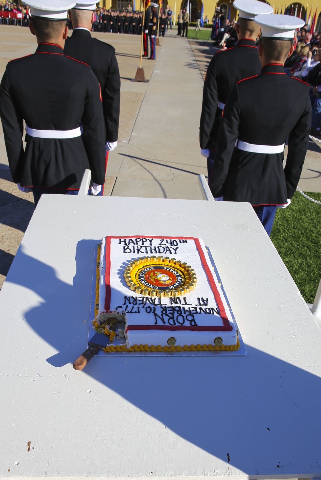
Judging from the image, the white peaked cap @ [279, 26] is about 0.25m long.
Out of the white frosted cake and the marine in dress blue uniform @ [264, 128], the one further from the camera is the marine in dress blue uniform.
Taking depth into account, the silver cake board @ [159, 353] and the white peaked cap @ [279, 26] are 1.87m apart.
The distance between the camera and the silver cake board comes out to 1.81m.
